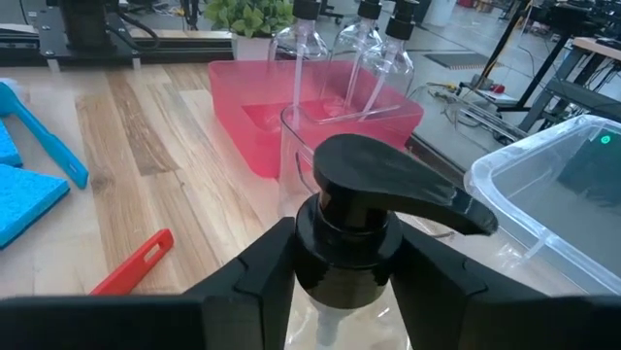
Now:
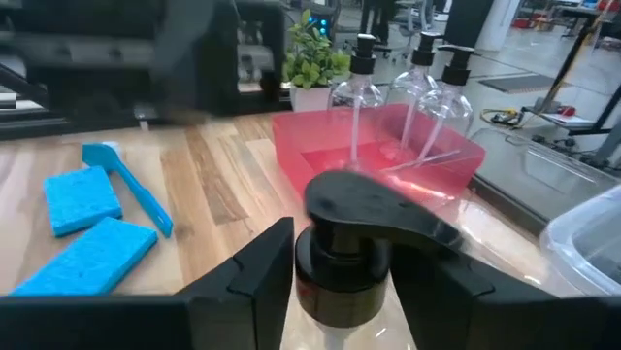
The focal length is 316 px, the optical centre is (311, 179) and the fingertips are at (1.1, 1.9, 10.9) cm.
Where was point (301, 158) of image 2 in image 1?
[241, 112]
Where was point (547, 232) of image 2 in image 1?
[470, 171]
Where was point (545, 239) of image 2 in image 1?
[468, 178]
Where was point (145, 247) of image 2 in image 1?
[51, 198]
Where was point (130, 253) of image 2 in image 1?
[31, 204]
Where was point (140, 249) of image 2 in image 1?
[44, 200]
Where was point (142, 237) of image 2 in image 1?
[48, 187]
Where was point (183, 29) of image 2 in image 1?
out of view
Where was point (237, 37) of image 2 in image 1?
out of view
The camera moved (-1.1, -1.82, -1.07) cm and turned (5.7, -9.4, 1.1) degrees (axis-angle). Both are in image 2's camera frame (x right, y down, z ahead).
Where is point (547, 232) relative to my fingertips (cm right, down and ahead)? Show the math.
Same point in image 1: (470, 171)
Lens distortion: small
Without the rotation = (470, 171) rotated by (-5.7, 9.4, -1.1) degrees = (542, 199)
Shift in y = 199 - 232 = -33 px
Pixels from centre = 199 - 179 = 20 px
Depth = (focal length * move down - pixels from centre * move ahead) / shift = (316 * (-1.82) - 20 * (-1.07)) / (-33) = (-575.12 - (-21.4)) / (-33) = -553.72 / (-33) = 16.8 cm
Right of the camera ~ 12.7 cm
Down from the camera ~ 2.9 cm
Offset = (right, down, depth) - fingertips = (12.7, 2.9, 16.8) - (1.1, 1.9, 10.9) = (11.6, 1.0, 5.9) cm
Between the fingers? no
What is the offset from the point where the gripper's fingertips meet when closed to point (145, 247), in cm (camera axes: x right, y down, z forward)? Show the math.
Same point in image 1: (51, 198)
Lens distortion: small
Without the rotation = (51, 198) rotated by (-5.7, 9.4, -1.1) degrees = (127, 230)
Shift in x = 127 - 145 = -18 px
Pixels from centre = 127 - 311 = -184 px
Depth = (focal length * move right - pixels from centre * move ahead) / shift = (316 * (-1.1) - (-184) * (-1.07)) / (-18) = (-347.6 - 196.88) / (-18) = -544.48 / (-18) = 30.2 cm
Right of the camera ~ -16.0 cm
Down from the camera ~ 6.6 cm
Offset = (right, down, depth) - fingertips = (-16.0, 6.6, 30.2) - (1.1, 1.9, 10.9) = (-17.1, 4.7, 19.3) cm
Between the fingers? no
